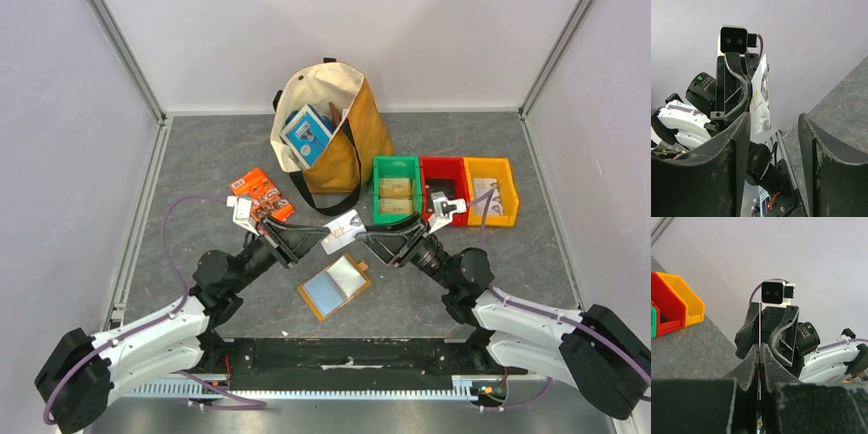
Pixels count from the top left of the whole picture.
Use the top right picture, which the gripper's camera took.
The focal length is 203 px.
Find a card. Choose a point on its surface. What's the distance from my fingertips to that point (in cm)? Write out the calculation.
Where the fingertips would meet: at (773, 117), depth ≈ 14.9 cm
Card: at (761, 98), depth ≈ 16.1 cm
Forward = object depth - fingertip depth = 16.1 - 14.9 = 1.2 cm
Right of the fingertips ≈ -1.0 cm
Down from the fingertips ≈ -1.4 cm
Straight-line distance = sqrt(forward^2 + right^2 + down^2) = sqrt(1.2^2 + (-1.0)^2 + (-1.4)^2) = 2.1 cm
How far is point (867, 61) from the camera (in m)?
0.706
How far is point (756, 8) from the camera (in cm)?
72.6
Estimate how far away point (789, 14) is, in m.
0.745
